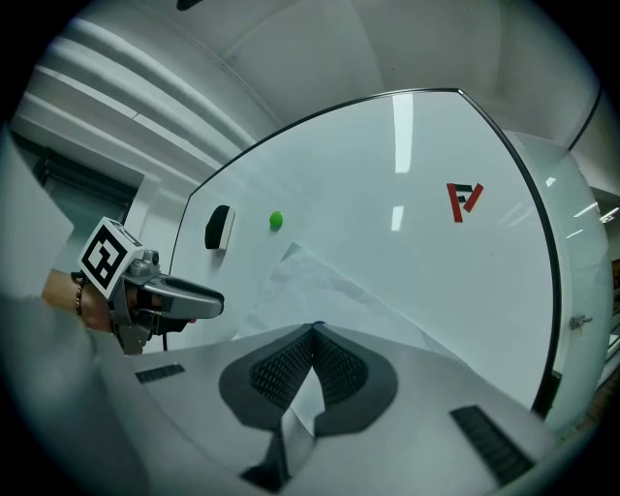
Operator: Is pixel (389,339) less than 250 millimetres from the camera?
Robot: Yes
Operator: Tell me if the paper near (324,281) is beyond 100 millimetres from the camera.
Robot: Yes
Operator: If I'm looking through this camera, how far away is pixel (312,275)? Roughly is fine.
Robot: 206 millimetres
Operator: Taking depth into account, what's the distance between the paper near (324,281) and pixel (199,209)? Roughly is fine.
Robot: 624 millimetres
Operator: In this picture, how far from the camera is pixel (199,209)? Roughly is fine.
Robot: 517 millimetres
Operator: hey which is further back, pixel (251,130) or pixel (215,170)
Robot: Pixel (251,130)
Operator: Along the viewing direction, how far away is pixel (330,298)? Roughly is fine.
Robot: 185 millimetres
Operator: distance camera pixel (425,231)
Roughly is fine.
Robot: 151 millimetres
